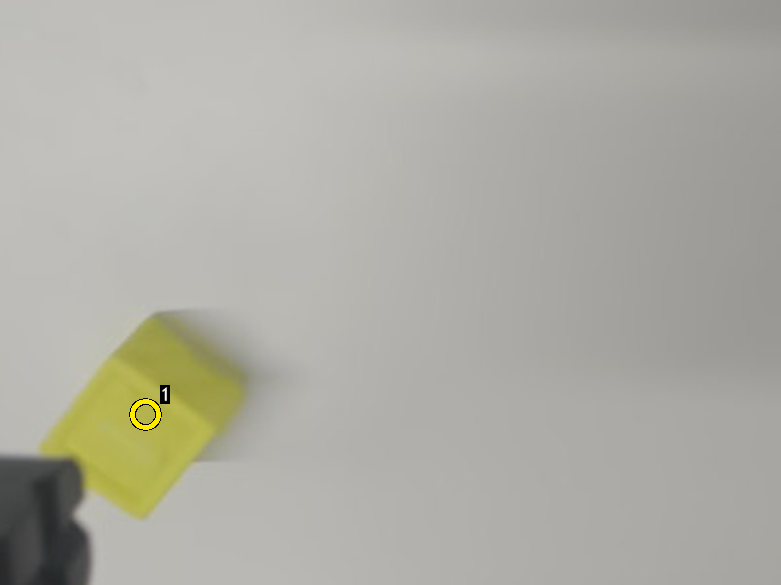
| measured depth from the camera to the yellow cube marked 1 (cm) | 41.6 |
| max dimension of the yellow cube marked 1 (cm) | 8.3 |
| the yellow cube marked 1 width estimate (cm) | 5.5 |
